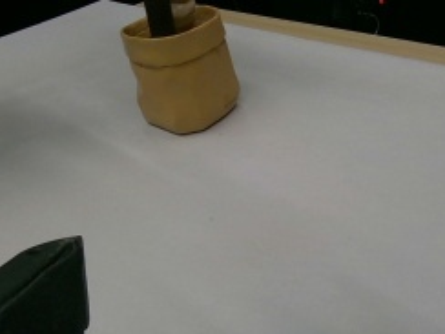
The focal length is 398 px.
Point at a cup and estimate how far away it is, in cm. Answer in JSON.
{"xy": [183, 77], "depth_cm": 28.9}
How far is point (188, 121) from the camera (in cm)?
31.1
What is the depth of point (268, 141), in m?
0.299
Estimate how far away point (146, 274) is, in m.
0.220
